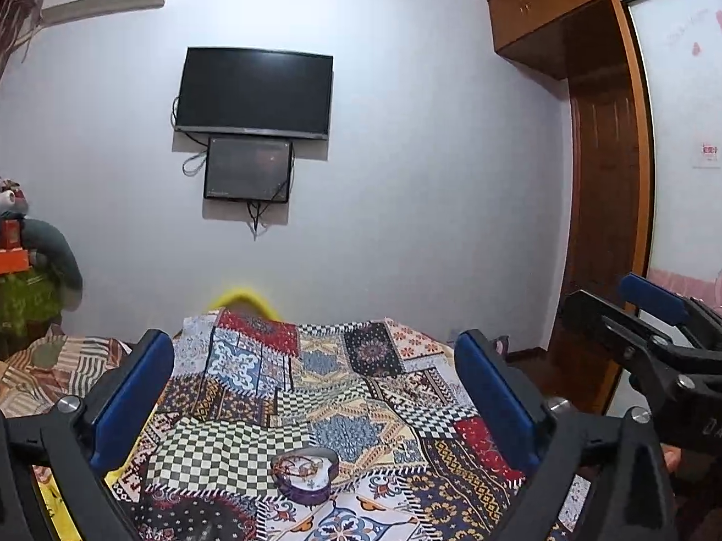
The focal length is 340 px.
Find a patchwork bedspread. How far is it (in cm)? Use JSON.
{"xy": [352, 387], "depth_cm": 67.9}
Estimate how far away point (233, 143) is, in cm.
146.9
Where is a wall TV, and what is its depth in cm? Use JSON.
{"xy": [254, 93], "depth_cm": 145.7}
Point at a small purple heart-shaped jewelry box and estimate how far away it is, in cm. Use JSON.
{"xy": [304, 476], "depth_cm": 38.6}
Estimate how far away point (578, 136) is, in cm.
168.6
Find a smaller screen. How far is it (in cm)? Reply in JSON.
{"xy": [247, 167], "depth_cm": 149.0}
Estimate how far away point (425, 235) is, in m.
1.73
